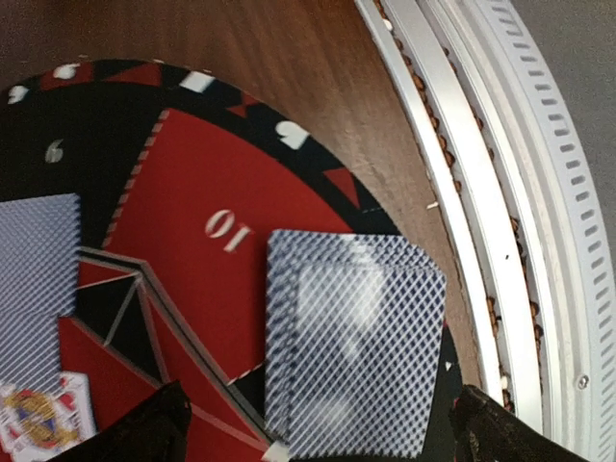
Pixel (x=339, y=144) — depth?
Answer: 0.151 meters
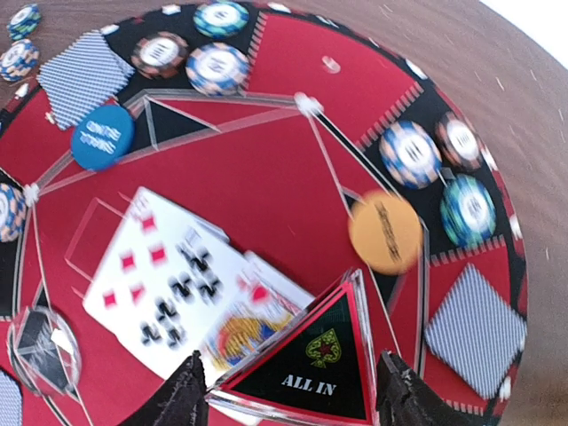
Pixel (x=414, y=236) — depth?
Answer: 0.178 meters
